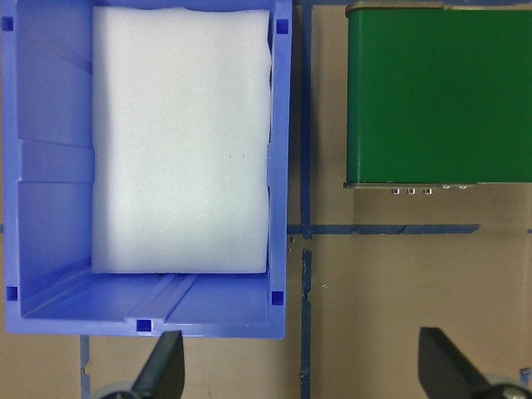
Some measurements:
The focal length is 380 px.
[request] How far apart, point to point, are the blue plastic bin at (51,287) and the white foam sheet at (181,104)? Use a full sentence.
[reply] The white foam sheet at (181,104) lies at a distance from the blue plastic bin at (51,287) of about 19.4 cm.
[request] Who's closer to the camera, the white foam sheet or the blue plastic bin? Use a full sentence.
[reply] The white foam sheet and the blue plastic bin differ in depth, and the closer of them is the blue plastic bin.
